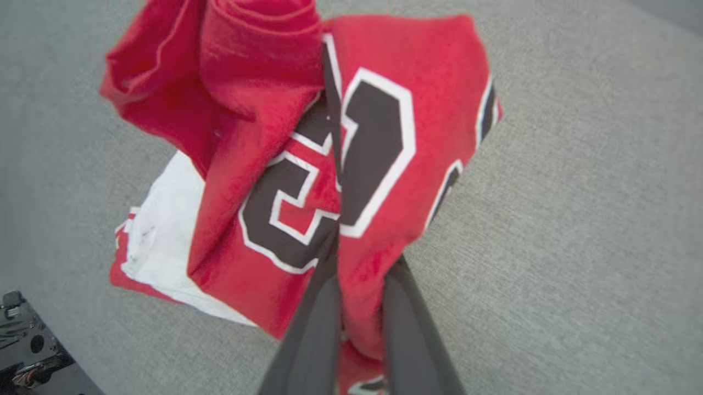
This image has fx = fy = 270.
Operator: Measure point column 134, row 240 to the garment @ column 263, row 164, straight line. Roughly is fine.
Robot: Close to 11 cm.
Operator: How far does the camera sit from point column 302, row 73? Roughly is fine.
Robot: Estimated at 9 cm.
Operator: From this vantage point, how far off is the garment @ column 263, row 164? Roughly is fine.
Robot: It's roughly 10 cm from the lens.
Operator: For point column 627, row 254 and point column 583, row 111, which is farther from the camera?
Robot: Point column 583, row 111 is further away.
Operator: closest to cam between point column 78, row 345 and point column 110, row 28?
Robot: Closer: point column 78, row 345
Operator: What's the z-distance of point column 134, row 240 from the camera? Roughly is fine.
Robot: The depth is 16 cm.
